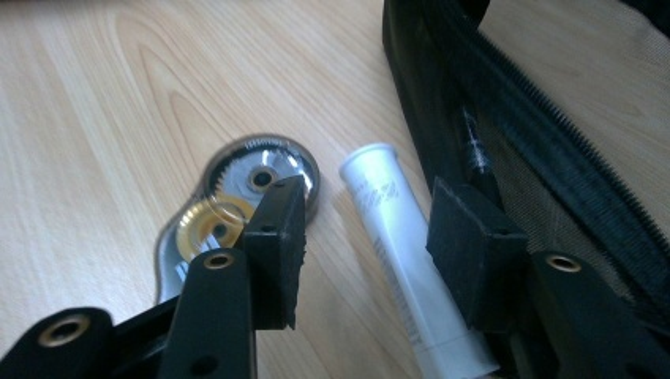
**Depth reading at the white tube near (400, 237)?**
Its depth is about 12.3 cm.

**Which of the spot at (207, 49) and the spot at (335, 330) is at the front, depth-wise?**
The spot at (335, 330) is closest.

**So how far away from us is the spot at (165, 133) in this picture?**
17.1 cm from the camera.

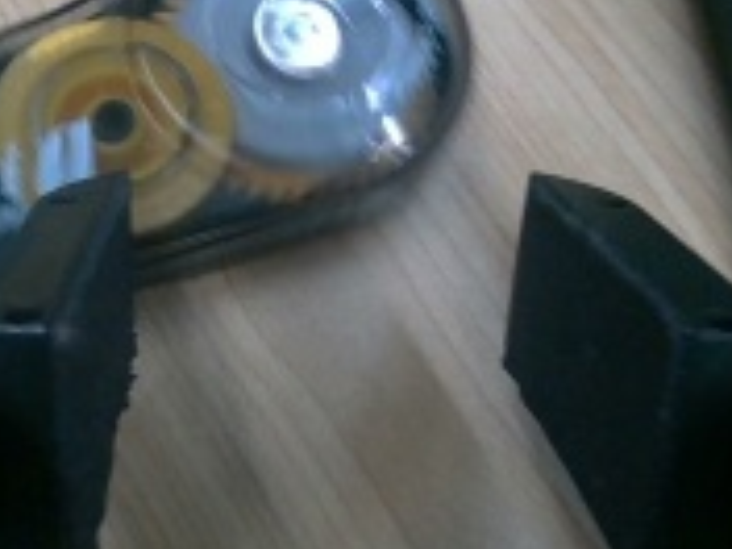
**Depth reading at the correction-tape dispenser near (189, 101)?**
Its depth is about 11.2 cm.

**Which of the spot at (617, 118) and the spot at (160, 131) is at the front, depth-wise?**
The spot at (160, 131) is closest.

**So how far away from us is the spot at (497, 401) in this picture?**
12.4 cm from the camera.

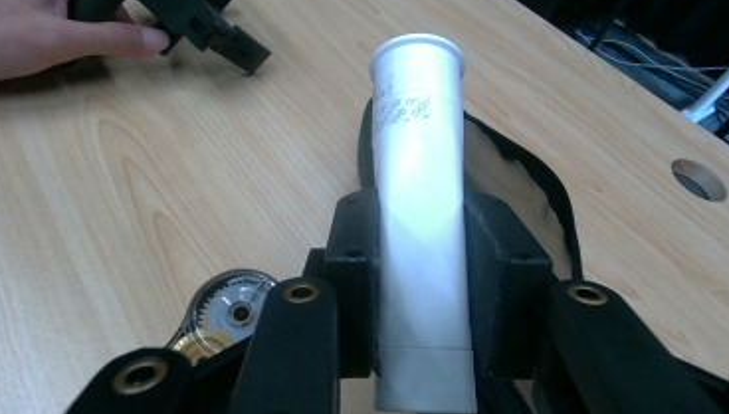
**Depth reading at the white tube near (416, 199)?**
Its depth is about 9.9 cm.

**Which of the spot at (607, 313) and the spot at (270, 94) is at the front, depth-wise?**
The spot at (607, 313) is closest.

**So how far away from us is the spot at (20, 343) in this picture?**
19.9 cm from the camera.

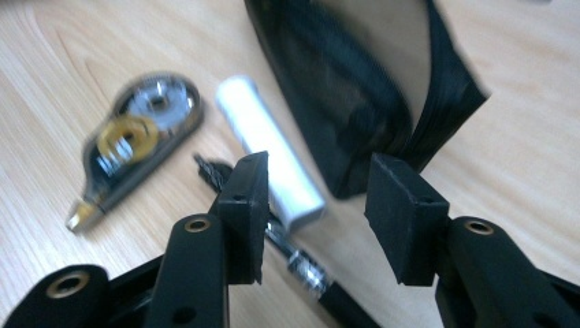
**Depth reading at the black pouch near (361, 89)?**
Its depth is about 11.2 cm.

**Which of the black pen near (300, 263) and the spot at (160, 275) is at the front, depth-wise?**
The spot at (160, 275) is closest.

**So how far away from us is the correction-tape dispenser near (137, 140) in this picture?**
15.7 cm from the camera.

